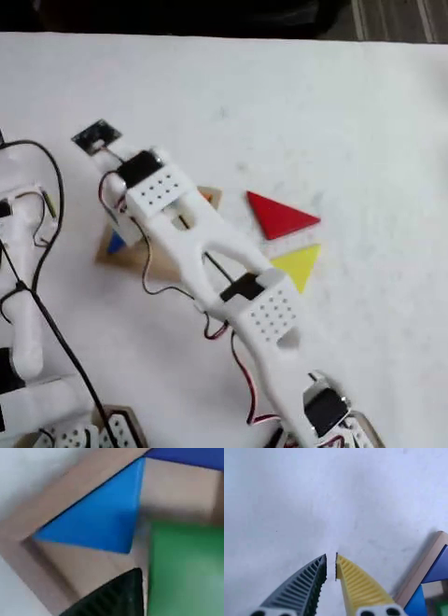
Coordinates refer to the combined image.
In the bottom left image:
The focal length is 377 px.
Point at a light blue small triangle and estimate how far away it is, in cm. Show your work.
Position in the image: (101, 518)
Opposite edges: (87, 495), (128, 552)
Size in the image = √((128 - 87)² + (552 - 495)²) = 70 px
True size ≈ 2.3 cm
Depth = focal length × true size / size in the image = 377 × 2.3 / 70 = 12.4 cm
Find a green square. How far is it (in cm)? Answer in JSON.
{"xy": [205, 572], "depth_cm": 11.8}
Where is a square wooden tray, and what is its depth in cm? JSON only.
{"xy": [101, 472], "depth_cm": 12.2}
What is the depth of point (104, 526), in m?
0.13
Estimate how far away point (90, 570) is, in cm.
14.1
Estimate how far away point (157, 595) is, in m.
0.12
